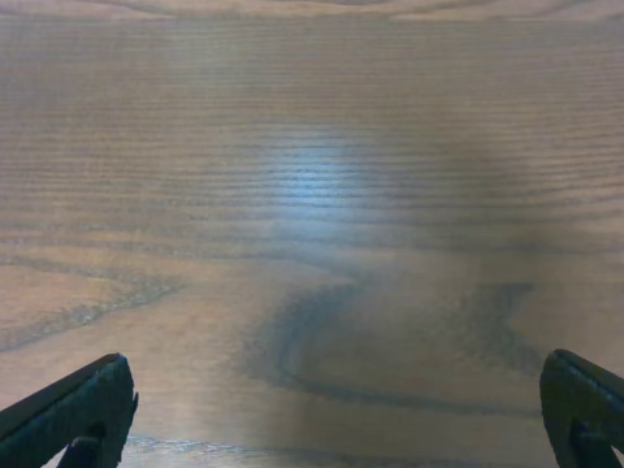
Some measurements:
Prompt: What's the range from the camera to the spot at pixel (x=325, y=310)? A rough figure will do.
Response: 7 in

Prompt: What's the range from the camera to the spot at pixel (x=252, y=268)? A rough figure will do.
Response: 8 in

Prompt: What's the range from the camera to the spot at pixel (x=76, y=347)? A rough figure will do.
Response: 7 in

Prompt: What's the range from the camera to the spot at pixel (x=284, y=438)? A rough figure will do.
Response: 6 in

